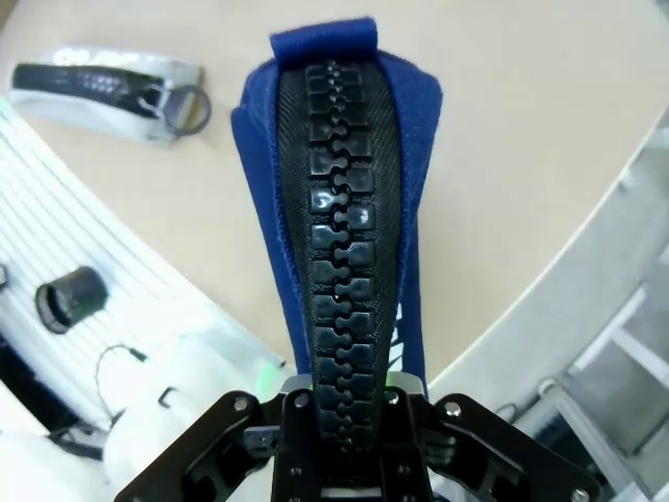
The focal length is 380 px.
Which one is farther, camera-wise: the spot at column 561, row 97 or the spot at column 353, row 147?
the spot at column 561, row 97
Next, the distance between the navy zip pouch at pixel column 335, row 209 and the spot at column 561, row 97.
0.350 m
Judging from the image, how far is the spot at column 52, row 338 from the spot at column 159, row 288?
0.288 m
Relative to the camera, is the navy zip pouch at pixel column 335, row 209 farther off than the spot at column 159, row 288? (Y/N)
N
